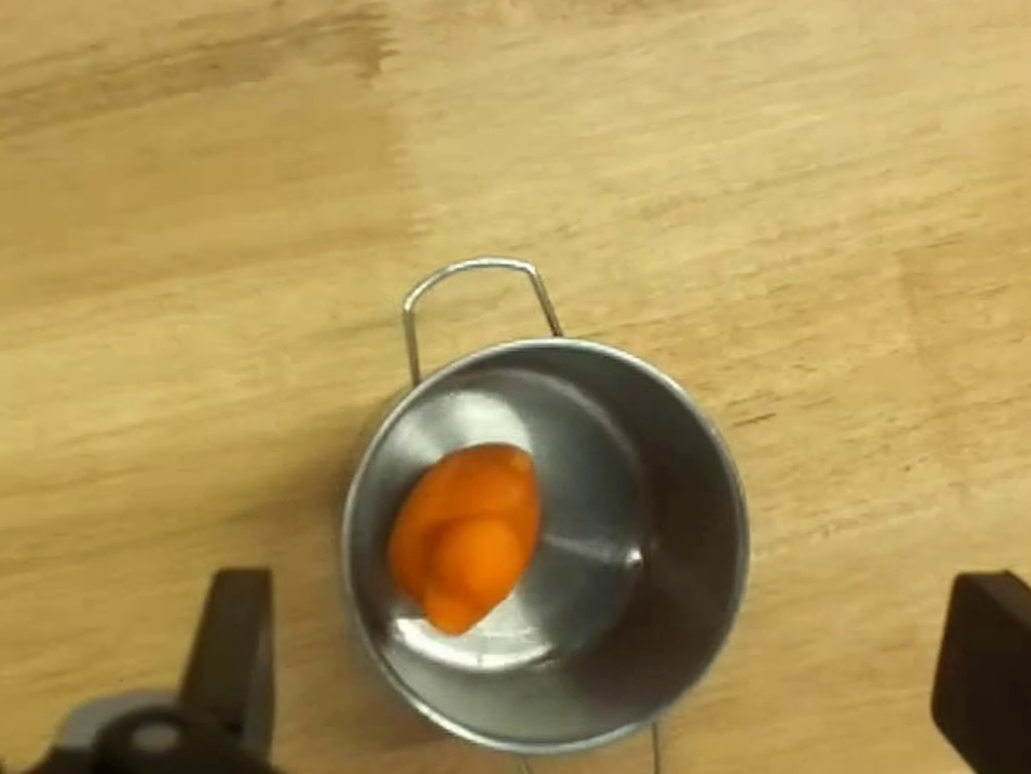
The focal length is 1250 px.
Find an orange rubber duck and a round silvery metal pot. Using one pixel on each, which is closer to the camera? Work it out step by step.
Orange rubber duck: pixel (464, 536), depth ≈ 29.8 cm
Round silvery metal pot: pixel (667, 571), depth ≈ 33.1 cm
Compare the depths: 29.8 < 33.1
Answer: orange rubber duck
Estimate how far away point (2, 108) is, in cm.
33.0
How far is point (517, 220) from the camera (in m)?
0.344
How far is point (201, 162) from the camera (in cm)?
33.6
